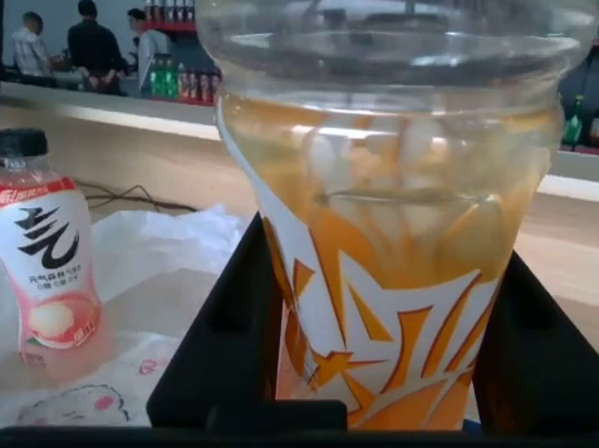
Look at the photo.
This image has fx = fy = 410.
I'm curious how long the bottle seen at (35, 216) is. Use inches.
8.3
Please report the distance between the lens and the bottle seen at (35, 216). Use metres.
0.300
